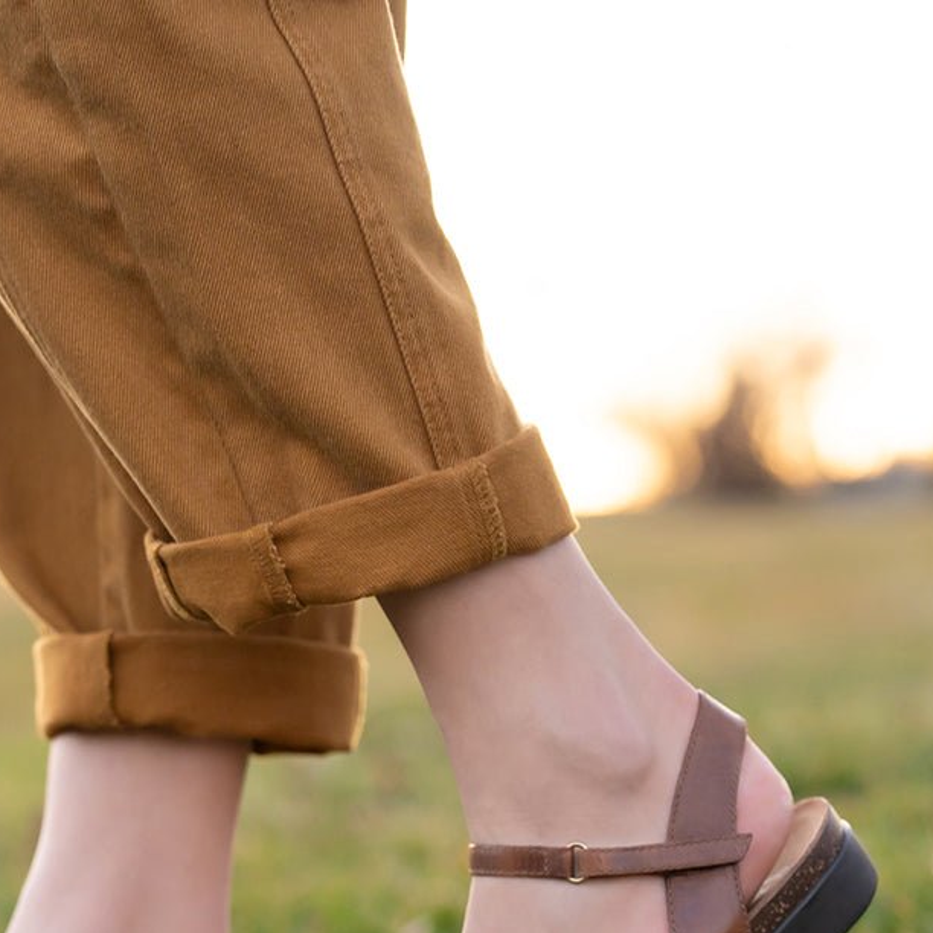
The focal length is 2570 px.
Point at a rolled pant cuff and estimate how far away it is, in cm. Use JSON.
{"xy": [371, 540], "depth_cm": 89.9}
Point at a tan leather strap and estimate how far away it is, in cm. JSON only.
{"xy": [680, 860], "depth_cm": 95.4}
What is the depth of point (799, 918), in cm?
96.6
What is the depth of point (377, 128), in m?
0.898
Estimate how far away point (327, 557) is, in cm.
90.0
